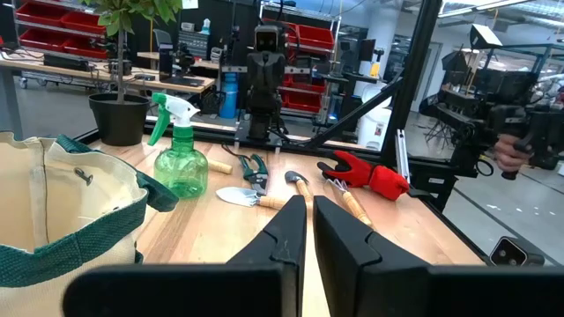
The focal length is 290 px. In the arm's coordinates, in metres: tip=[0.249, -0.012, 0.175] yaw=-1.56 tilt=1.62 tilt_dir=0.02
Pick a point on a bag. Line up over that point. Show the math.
Bag: pixel (75, 194)
Where the gripper would land: below the picture
Offset right in the picture ≈ -0.190 m
Offset up in the picture ≈ 0.139 m
Picture right, in the arm's axes = (cos(yaw), sin(yaw)) = (cos(-1.56), sin(-1.56)) = (0.011, -1.000)
Picture up, in the arm's axes = (-sin(yaw), cos(yaw)) = (1.000, 0.011)
Move = offset right × picture right + offset up × picture up = -0.190 × (0.011, -1.000) + 0.139 × (1.000, 0.011) = (0.137, 0.192) m
Goal = tip + move = (0.249, -0.012) + (0.137, 0.192) = (0.386, 0.180) m
Distance to move = √(0.137² + 0.192²) = 0.236 m
Lined up before moving (within 0.02 m)? 0.236 ≥ 0.02, so no
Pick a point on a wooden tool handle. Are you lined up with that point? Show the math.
Wooden tool handle: pixel (267, 202)
Where the gripper would land: below the picture
Offset right in the picture ≈ -0.012 m
Offset up in the picture ≈ 0.342 m
Picture right, in the arm's axes = (cos(yaw), sin(yaw)) = (cos(-1.56), sin(-1.56)) = (0.011, -1.000)
Picture up, in the arm's axes = (-sin(yaw), cos(yaw)) = (1.000, 0.011)
Move = offset right × picture right + offset up × picture up = -0.012 × (0.011, -1.000) + 0.342 × (1.000, 0.011) = (0.342, 0.016) m
Goal = tip + move = (0.249, -0.012) + (0.342, 0.016) = (0.591, 0.004) m
Distance to move = √(0.342² + 0.016²) = 0.342 m
Lined up (within 0.02 m)? 0.342 ≥ 0.02, so no
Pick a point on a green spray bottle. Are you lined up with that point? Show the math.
Green spray bottle: pixel (181, 163)
Where the gripper would land: below the picture
Offset right in the picture ≈ -0.158 m
Offset up in the picture ≈ 0.334 m
Picture right, in the arm's axes = (cos(yaw), sin(yaw)) = (cos(-1.56), sin(-1.56)) = (0.011, -1.000)
Picture up, in the arm's axes = (-sin(yaw), cos(yaw)) = (1.000, 0.011)
Move = offset right × picture right + offset up × picture up = -0.158 × (0.011, -1.000) + 0.334 × (1.000, 0.011) = (0.332, 0.162) m
Goal = tip + move = (0.249, -0.012) + (0.332, 0.162) = (0.581, 0.150) m
Distance to move = √(0.332² + 0.162²) = 0.369 m
Lined up (within 0.02 m)? 0.369 ≥ 0.02, so no
